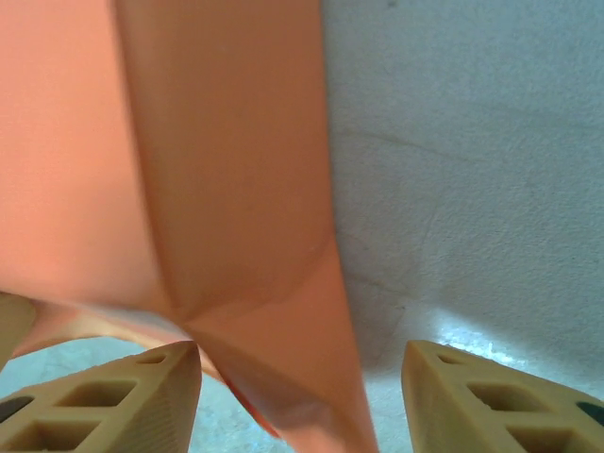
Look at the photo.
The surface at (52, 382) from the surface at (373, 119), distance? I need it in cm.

9.8 centimeters

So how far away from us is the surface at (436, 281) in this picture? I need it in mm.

108 millimeters

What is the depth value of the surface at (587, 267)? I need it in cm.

8.8 centimeters

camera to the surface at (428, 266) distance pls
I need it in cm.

10.8 centimeters

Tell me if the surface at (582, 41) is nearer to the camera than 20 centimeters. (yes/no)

yes

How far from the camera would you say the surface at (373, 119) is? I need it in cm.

10.7 centimeters

